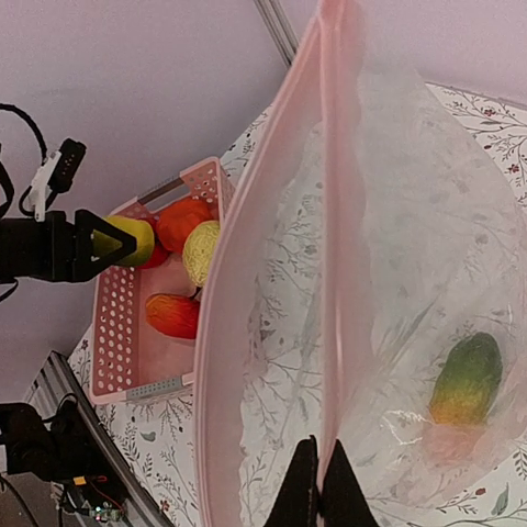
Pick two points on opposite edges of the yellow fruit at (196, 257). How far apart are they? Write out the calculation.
Real size ≈ 7.0 cm
Endpoints: (190, 278), (207, 222)
Size in the image = √((207 − 190)² + (278 − 222)²) = 59 px
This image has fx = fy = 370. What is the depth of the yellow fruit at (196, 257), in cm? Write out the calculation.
Depth = focal length × real size ÷ size in the image = 370 × 7.0 ÷ 59 = 43.9 cm
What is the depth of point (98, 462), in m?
0.396
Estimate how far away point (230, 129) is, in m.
0.671
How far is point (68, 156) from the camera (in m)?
0.309
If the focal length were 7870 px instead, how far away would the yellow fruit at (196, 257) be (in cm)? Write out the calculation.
Depth = focal length × real size ÷ size in the image = 7870 × 7.0 ÷ 59 = 933.7 cm
